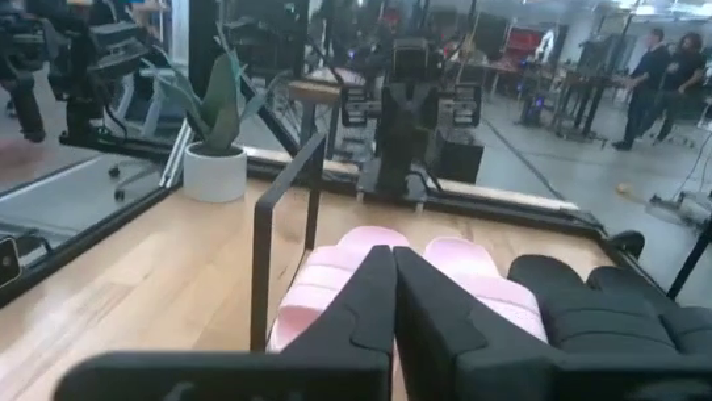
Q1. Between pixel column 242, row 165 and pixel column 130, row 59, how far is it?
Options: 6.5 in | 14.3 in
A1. 14.3 in

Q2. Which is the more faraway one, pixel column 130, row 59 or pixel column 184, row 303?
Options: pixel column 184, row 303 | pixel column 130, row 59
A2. pixel column 130, row 59

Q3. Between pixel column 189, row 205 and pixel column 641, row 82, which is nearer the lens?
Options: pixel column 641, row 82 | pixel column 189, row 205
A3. pixel column 189, row 205

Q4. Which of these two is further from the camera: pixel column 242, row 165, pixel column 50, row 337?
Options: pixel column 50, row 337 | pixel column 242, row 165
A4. pixel column 242, row 165

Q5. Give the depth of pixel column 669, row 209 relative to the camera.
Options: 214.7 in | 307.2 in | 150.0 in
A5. 150.0 in

